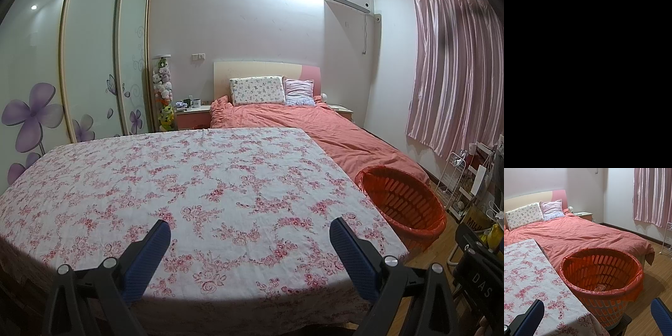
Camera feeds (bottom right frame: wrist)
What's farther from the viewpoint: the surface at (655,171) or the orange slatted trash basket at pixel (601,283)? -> surface at (655,171)
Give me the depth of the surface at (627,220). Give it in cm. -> 287.7
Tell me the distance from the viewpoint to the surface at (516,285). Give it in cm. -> 33.5
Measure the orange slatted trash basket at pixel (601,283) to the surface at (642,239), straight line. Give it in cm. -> 95.5
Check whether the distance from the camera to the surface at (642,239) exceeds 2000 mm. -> no
